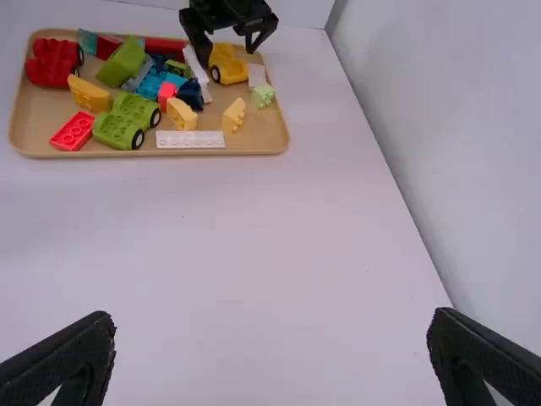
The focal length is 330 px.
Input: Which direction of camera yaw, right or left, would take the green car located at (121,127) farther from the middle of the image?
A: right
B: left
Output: A: right
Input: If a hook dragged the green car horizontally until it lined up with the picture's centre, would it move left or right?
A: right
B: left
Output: A: right
